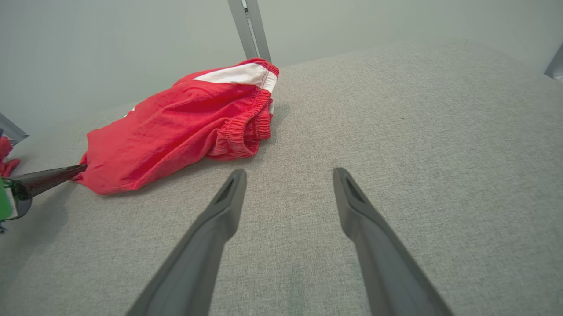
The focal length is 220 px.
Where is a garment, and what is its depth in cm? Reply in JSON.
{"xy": [176, 127], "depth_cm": 23.8}
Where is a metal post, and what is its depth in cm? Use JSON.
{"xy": [245, 27], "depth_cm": 63.6}
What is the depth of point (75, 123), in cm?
44.5
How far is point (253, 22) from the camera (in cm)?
63.1
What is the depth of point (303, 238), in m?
0.186
